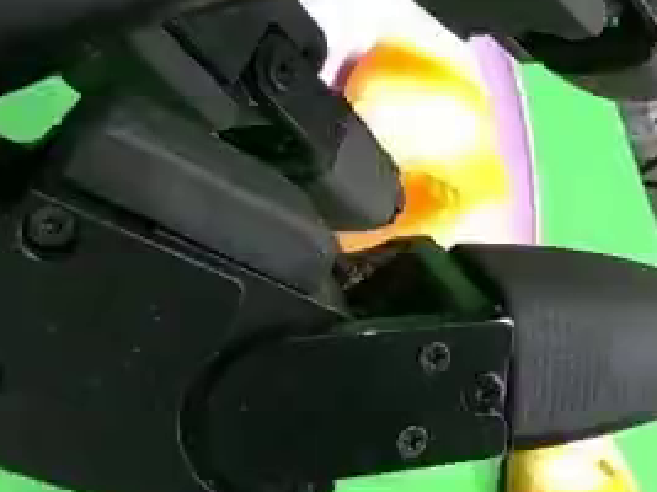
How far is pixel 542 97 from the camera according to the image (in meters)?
0.542

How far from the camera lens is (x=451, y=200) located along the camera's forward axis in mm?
307

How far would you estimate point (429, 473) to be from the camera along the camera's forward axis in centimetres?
36.0

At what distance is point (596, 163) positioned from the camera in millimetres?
631

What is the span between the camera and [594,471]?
16.20 inches

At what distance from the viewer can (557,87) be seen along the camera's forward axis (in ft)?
1.876

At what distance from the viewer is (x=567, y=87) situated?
59.6 centimetres

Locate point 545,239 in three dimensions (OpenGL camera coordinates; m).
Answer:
(0.115, 0.003, -0.507)

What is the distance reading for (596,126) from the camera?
2.114 ft

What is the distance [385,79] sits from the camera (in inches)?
12.90
